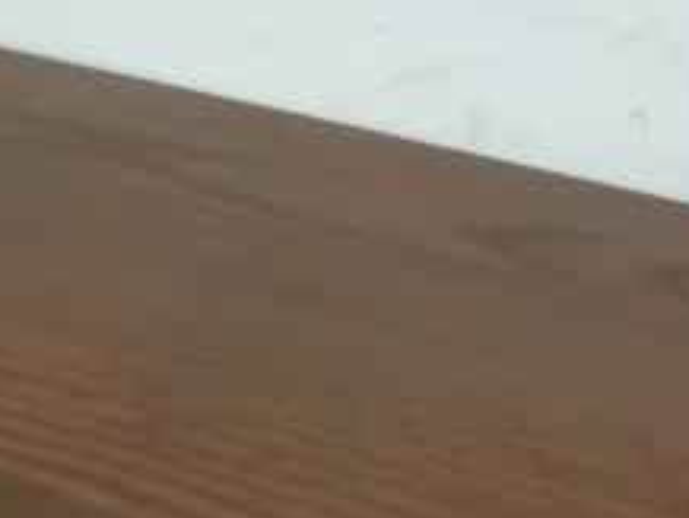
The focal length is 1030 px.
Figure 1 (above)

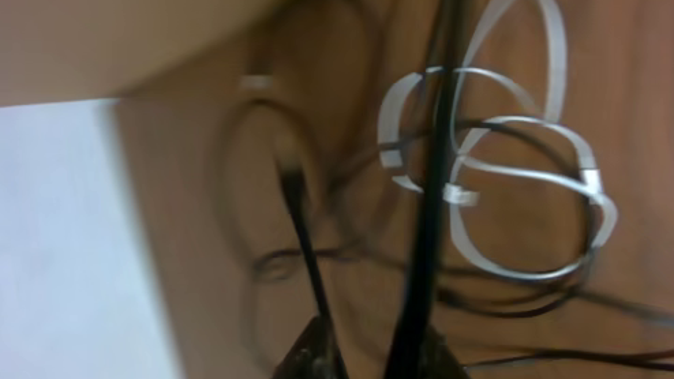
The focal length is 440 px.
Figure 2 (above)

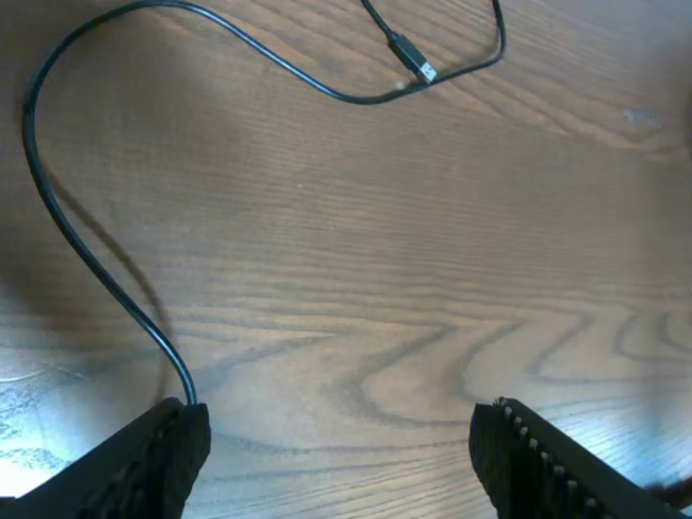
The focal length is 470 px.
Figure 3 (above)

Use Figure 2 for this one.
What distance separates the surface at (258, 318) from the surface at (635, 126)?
40.8 cm.
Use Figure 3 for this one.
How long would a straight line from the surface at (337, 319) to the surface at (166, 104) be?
16.8 cm.
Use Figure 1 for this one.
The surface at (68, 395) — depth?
36.8 cm.
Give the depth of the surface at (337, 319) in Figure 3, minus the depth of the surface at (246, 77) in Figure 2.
-12.6 cm.
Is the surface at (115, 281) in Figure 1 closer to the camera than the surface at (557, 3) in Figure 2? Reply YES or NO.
NO.
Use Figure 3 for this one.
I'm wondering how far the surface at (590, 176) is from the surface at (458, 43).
20.8 cm.
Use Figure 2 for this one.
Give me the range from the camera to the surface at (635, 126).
25.7 cm.
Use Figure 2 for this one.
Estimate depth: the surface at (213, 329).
56.1 cm.
